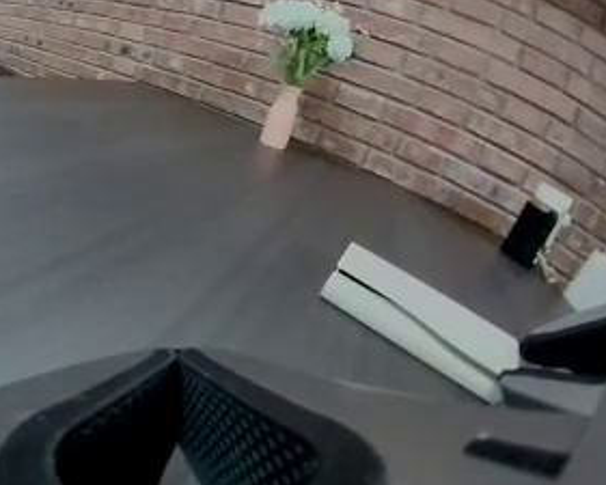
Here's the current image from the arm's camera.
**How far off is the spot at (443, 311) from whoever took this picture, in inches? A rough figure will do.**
I'd say 11in.

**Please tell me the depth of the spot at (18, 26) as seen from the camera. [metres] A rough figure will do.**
Roughly 0.83m from the viewpoint.

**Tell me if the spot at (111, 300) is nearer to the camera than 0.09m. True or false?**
false

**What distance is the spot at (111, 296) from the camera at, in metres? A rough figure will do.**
Around 0.17m.

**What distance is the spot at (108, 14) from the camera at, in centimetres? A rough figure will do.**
77cm or so.

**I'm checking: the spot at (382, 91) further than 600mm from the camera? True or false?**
true

